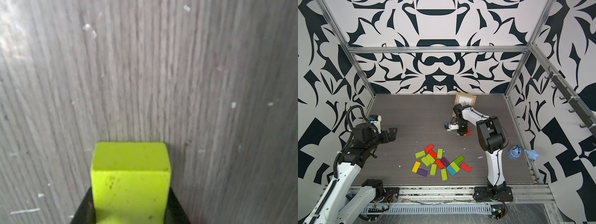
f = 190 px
(1) Please find the distance between the lime green block near column 131, row 173 and the gripper's fingertips.
Solution: 3.5 centimetres.
